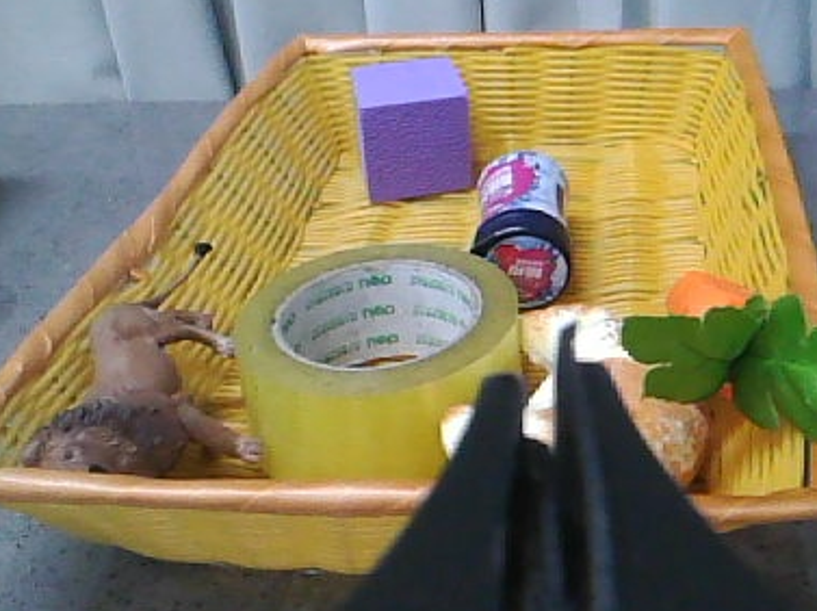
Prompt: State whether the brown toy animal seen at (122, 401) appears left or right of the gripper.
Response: Left, judging by the image.

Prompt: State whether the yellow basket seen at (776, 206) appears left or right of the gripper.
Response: Right, judging by the image.

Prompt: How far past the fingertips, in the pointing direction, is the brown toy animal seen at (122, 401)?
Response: Around 22.5 centimetres forward.

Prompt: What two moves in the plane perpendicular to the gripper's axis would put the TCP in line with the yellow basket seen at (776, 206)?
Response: The in-plane displacement from the gripper axis to the yellow basket seen at (776, 206) amounts to 10.1 centimetres right and 10.8 centimetres down.

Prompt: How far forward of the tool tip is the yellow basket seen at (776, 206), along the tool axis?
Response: The yellow basket seen at (776, 206) is 32.3 centimetres ahead.

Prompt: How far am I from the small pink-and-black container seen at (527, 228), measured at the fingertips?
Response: 37.4 centimetres away.

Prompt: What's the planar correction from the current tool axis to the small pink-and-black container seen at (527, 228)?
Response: To center the small pink-and-black container seen at (527, 228) on the tool axis, the gripper moves 0.6 centimetres left and 13.1 centimetres down.

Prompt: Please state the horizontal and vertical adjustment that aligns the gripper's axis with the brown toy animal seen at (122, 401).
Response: To line the gripper up with the brown toy animal seen at (122, 401) in its own frame, it should move 14.8 centimetres left and 14.2 centimetres down.

